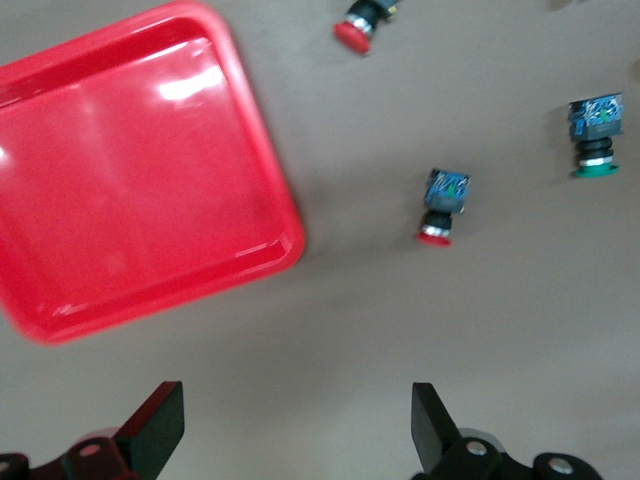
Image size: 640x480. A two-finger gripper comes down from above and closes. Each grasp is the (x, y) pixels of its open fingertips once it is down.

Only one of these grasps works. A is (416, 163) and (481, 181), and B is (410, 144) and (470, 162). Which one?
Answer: A

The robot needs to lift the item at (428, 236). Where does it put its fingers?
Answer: [[412, 200], [463, 210]]

